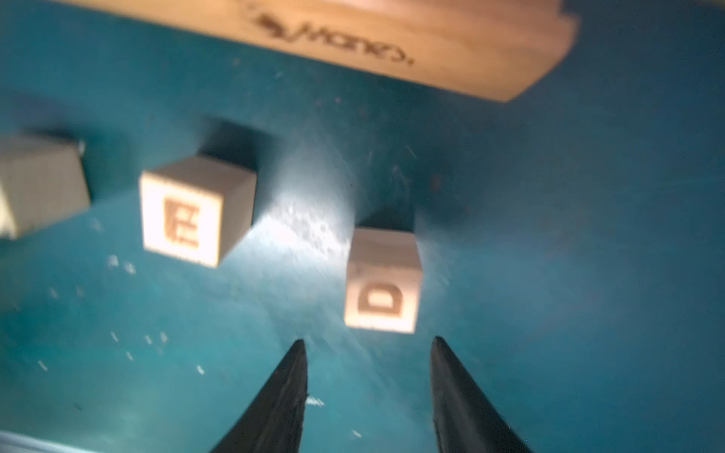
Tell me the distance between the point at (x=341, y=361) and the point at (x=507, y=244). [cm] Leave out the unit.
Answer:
11.5
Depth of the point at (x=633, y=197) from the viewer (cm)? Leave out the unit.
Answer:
11.3
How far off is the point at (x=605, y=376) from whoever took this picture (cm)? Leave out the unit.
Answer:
15.0
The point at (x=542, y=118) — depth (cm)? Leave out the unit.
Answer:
10.4
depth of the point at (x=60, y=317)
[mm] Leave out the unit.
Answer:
161
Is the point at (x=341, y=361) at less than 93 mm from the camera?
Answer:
no
